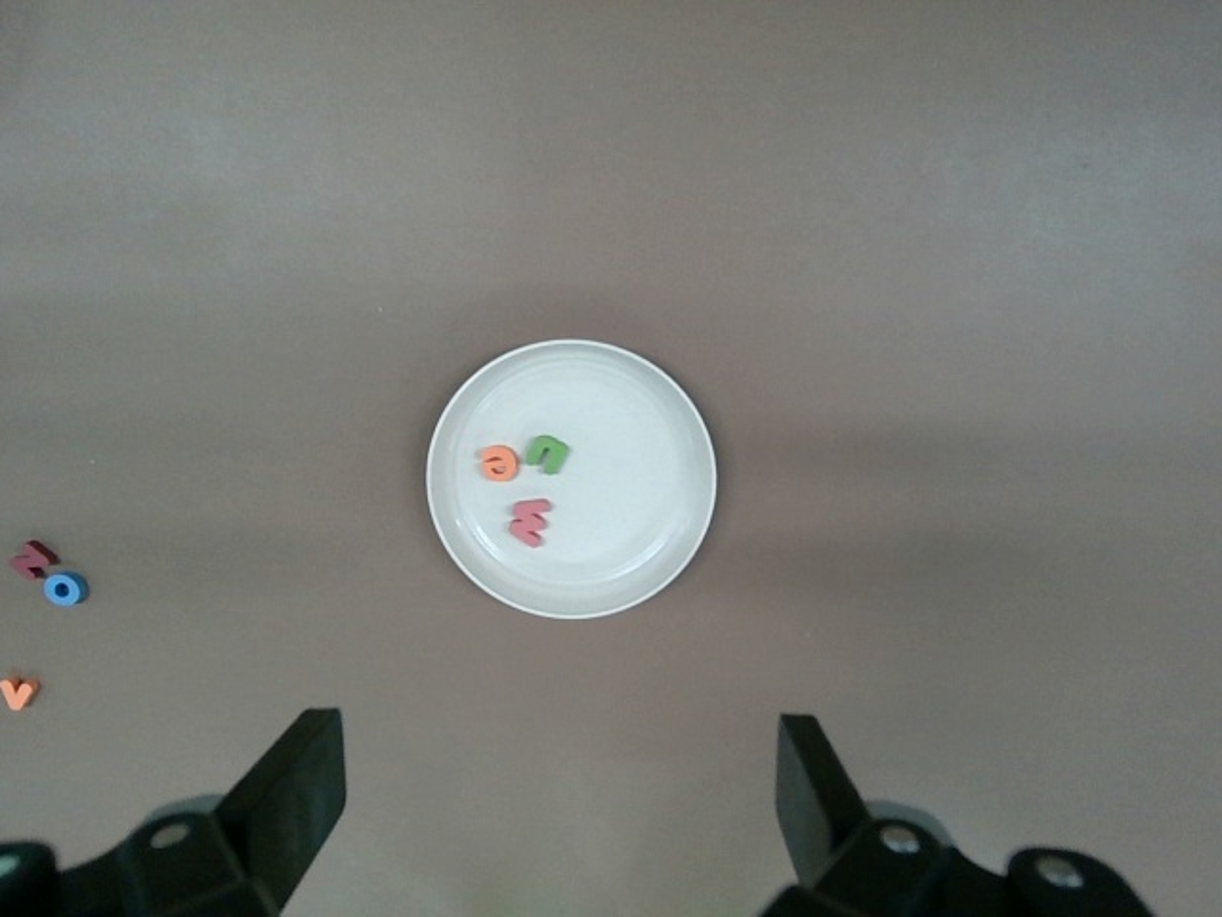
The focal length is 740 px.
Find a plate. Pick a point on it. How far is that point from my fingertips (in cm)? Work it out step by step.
Where the fingertips would meet: at (567, 730), depth ≈ 16.4 cm
Plate: at (617, 526), depth ≈ 53.5 cm
Ahead = object depth - fingertip depth = 53.5 - 16.4 = 37.1 cm
Right of the fingertips ≈ 1.2 cm
Down from the fingertips ≈ -1.3 cm
Distance = √(ahead² + right² + down²) = √(37.1² + 1.2² + (-1.3)²) = 37.1 cm
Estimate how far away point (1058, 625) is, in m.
0.560
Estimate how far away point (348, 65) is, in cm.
46.6
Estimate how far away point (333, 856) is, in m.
0.606
